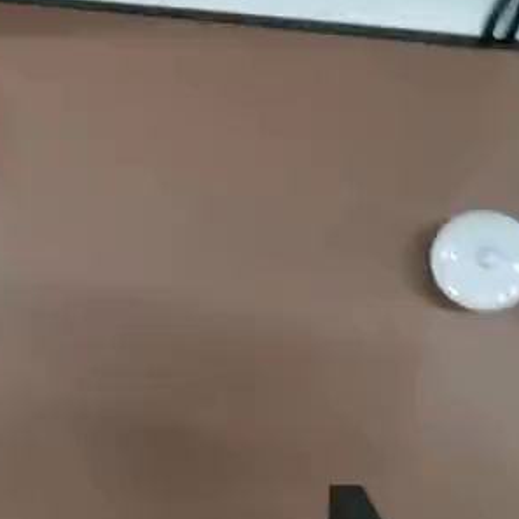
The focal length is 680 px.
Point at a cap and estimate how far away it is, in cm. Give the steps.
Pixel: (484, 261)
Endpoints: (484, 210), (484, 311)
Size in pixels = 311 - 210 = 101 px
Real size ≈ 5.2 cm
Distance = focal length * real size / size in pixels = 680 * 5.2 / 101 = 35.0 cm
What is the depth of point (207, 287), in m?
0.427
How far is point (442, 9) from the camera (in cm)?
41.0
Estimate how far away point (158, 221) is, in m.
0.444
